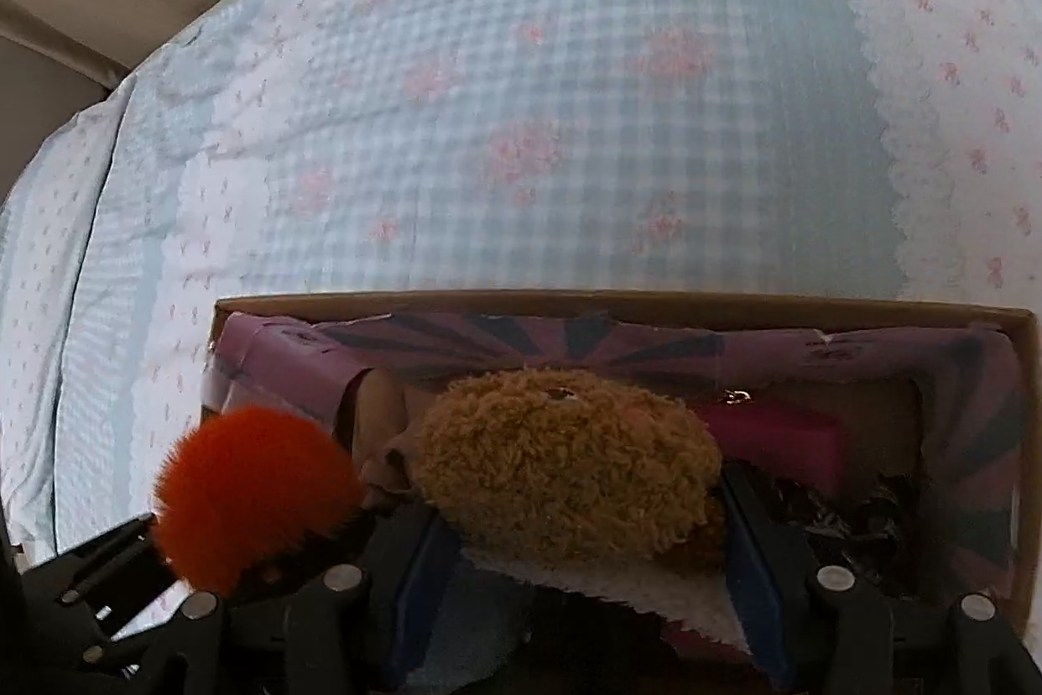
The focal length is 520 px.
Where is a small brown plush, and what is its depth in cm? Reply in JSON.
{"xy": [551, 464], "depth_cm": 10.2}
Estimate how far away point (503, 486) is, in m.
0.10
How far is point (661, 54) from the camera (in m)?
0.25
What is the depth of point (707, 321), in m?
0.14
